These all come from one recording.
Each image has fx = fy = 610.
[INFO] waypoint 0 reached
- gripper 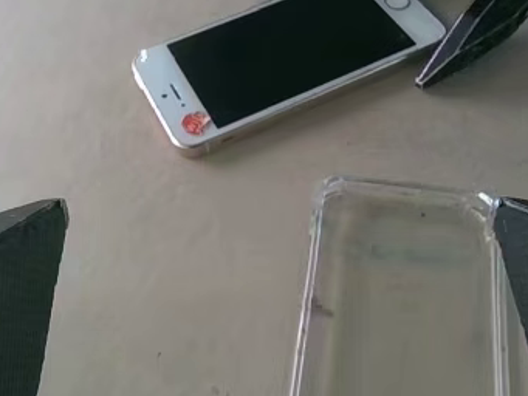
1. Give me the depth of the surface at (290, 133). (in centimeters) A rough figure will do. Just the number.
24
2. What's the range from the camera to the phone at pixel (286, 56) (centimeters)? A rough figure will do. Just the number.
25
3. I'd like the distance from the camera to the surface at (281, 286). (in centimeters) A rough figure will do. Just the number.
20
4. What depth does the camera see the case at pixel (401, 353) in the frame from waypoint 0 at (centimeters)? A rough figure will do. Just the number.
19
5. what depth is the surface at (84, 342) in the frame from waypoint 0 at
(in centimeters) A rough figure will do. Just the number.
19
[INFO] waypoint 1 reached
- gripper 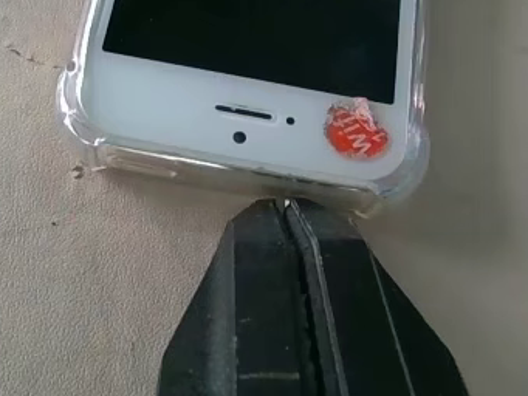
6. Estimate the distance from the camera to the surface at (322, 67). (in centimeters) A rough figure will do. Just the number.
11
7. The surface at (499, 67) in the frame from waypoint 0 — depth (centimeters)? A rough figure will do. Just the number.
25
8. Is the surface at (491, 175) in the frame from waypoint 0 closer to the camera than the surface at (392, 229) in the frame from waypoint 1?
No
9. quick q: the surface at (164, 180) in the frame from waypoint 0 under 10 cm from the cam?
No
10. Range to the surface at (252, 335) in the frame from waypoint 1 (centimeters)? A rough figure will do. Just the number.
7
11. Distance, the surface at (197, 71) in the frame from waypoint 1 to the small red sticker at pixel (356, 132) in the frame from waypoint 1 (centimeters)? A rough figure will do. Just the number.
3
